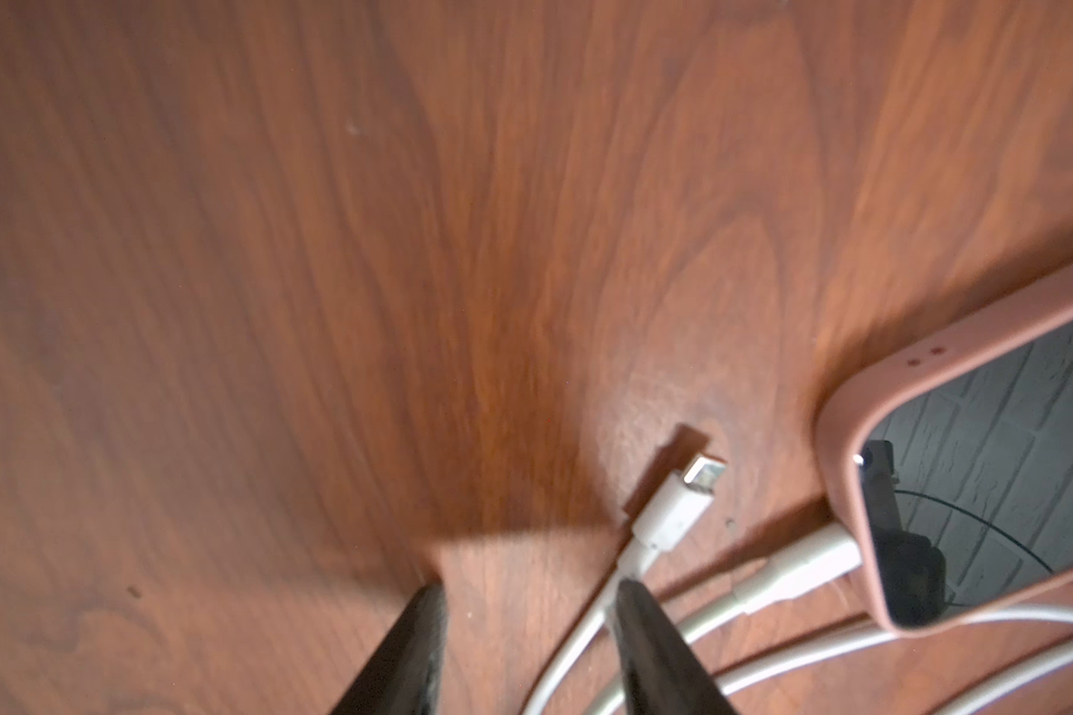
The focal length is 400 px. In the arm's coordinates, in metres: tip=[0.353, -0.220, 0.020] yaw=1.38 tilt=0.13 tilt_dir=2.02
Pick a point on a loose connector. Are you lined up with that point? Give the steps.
Loose connector: at (684, 498)
Going straight down, the gripper lands at: (535, 580)
Offset right in the picture ≈ 0.032 m
Offset up in the picture ≈ 0.025 m
Picture right, in the arm's axes = (cos(yaw), sin(yaw)) = (cos(1.38), sin(1.38)) = (0.190, 0.982)
Picture up, in the arm's axes = (-sin(yaw), cos(yaw)) = (-0.982, 0.190)
Move = offset right × picture right + offset up × picture up = 0.032 × (0.190, 0.982) + 0.025 × (-0.982, 0.190) = (-0.018, 0.036) m
New position = tip + move = (0.353, -0.220) + (-0.018, 0.036) = (0.335, -0.184) m
Length of the move = √((-0.018)² + 0.036²) = 0.040 m
Lined up (within 0.02 m)? 0.040 ≥ 0.02, so no
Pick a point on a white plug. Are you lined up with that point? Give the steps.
White plug: at (809, 558)
Going straight down, the gripper lands at: (535, 580)
Offset right in the picture ≈ 0.065 m
Offset up in the picture ≈ 0.006 m
Picture right, in the arm's axes = (cos(yaw), sin(yaw)) = (cos(1.38), sin(1.38)) = (0.190, 0.982)
Picture up, in the arm's axes = (-sin(yaw), cos(yaw)) = (-0.982, 0.190)
Move = offset right × picture right + offset up × picture up = 0.065 × (0.190, 0.982) + 0.006 × (-0.982, 0.190) = (0.006, 0.065) m
New position = tip + move = (0.353, -0.220) + (0.006, 0.065) = (0.359, -0.155) m
Length of the move = √(0.006² + 0.065²) = 0.065 m
Lined up (within 0.02 m)? 0.065 ≥ 0.02, so no
